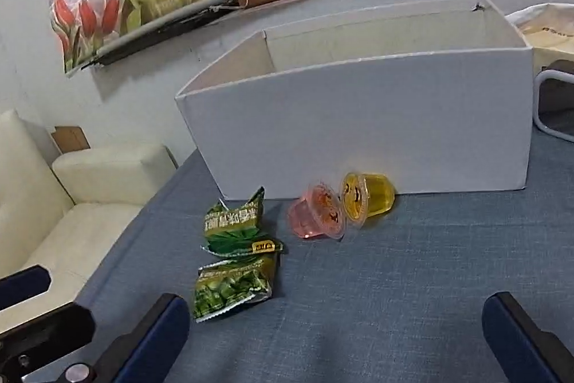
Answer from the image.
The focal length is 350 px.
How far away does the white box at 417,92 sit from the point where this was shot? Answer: Around 0.229 m
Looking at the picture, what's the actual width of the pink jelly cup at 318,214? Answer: Around 0.044 m
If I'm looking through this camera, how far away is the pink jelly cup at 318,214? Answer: Around 0.255 m
